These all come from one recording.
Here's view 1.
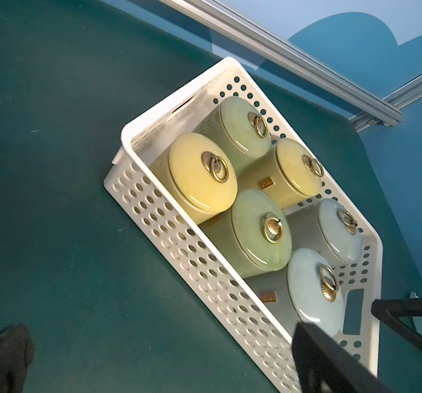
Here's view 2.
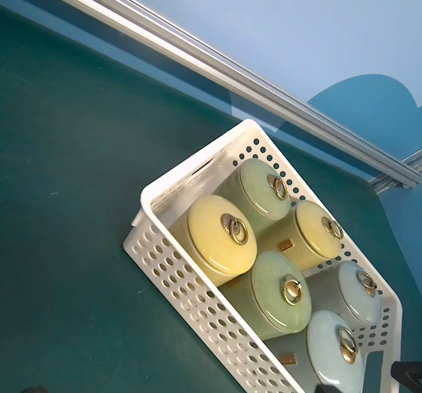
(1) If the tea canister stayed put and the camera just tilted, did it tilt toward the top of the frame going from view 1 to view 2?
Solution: yes
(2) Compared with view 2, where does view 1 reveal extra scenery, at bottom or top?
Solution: bottom
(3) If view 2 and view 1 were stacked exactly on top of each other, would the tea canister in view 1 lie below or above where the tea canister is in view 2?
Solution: above
